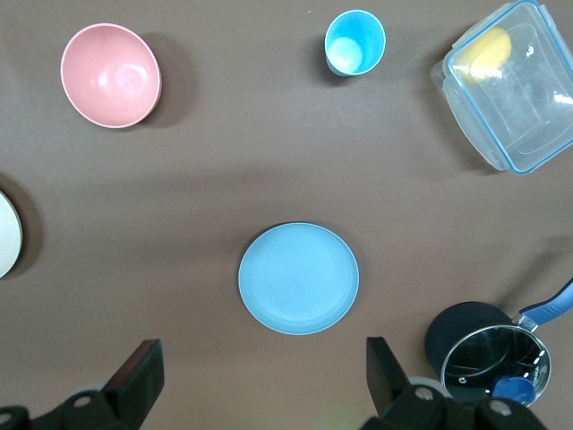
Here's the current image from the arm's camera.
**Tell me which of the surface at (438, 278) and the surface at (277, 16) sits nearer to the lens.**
The surface at (277, 16)

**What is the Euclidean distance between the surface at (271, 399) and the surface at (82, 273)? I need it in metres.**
0.410 meters

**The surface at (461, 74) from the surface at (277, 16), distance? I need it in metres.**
0.269 meters

